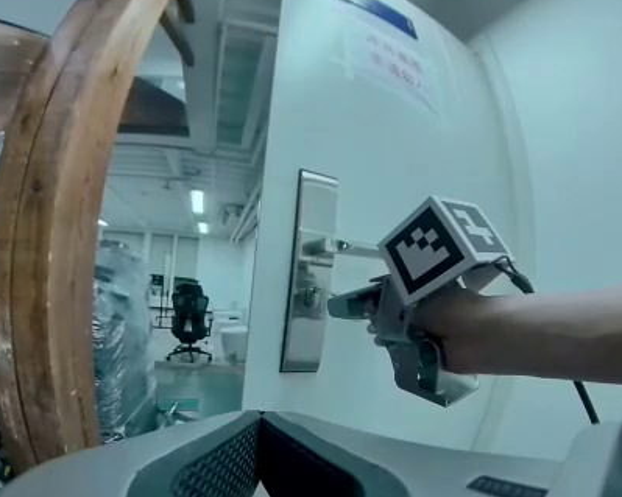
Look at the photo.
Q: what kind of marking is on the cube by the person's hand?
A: it has blocky black and white square patterns, like fiducial markers.
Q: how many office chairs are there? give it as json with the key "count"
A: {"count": 1}
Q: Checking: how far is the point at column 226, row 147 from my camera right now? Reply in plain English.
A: Roughly 2.44 m from the viewpoint.
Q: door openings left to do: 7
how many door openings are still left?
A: there are 7 door openings left to do.
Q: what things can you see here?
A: there's a white door with a metal handle, a wooden post, a black office chair, something wrapped in plastic, and a hand holding a gripper with a marker cube on it.
